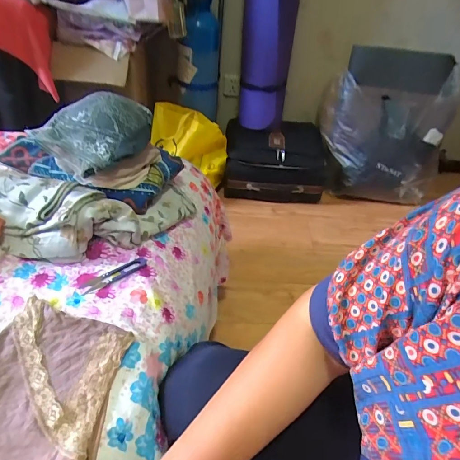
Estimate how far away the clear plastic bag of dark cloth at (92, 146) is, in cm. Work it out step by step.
Opposite edges: (25, 132), (150, 132)
Actual size across the view: about 21.0 cm
Size in pixels = 150 - 25 = 125 px
Focal length: about 330 px
Distance from the camera = focal length * actual size / size in pixels = 330 * 21.0 / 125 = 55.4 cm
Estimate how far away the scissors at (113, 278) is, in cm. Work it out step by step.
Opposite edges: (80, 289), (146, 259)
Actual size across the view: about 10.9 cm
Size in pixels = sqrt((146 - 80)^2 + (289 - 259)^2) = 72 px
Distance from the camera = focal length * actual size / size in pixels = 330 * 10.9 / 72 = 50.0 cm
